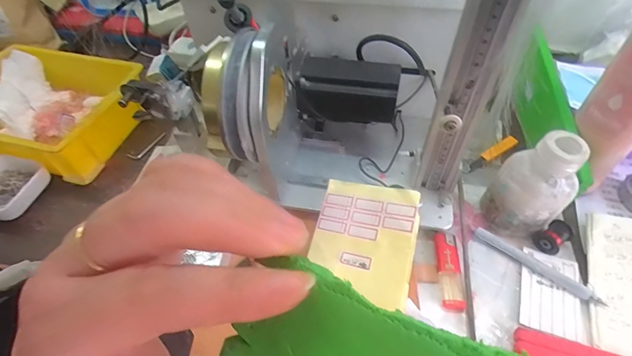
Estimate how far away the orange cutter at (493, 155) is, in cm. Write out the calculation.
Edges: (464, 171), (516, 138)
True span parallel to the image plane ≈ 8.3 cm
Span in the image = √((516 - 464)² + (171 - 138)²) = 62 px
Focal length ≈ 360 px
Distance = focal length · true span / span in the image = 360 · 8.3 / 62 = 48.2 cm
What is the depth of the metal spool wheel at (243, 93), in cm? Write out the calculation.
Edges: (249, 27), (249, 161)
True span parallel to the image plane ≈ 13.6 cm
Span in the image = 161 - 27 = 134 px
Distance = focal length · true span / span in the image = 360 · 13.6 / 134 = 36.5 cm
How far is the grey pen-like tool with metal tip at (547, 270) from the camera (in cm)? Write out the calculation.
Edges: (474, 231), (606, 306)
True span parallel to the image plane ≈ 16.0 cm
Span in the image = √((606 - 474)² + (306 - 231)²) = 152 px
Distance = focal length · true span / span in the image = 360 · 16.0 / 152 = 37.9 cm
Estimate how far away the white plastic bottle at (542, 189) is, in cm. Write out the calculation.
Edges: (581, 137), (491, 228)
True span parallel to the image plane ≈ 13.6 cm
Span in the image = √((581 - 491)² + (228 - 137)²) = 128 px
Distance = focal length · true span / span in the image = 360 · 13.6 / 128 = 38.2 cm
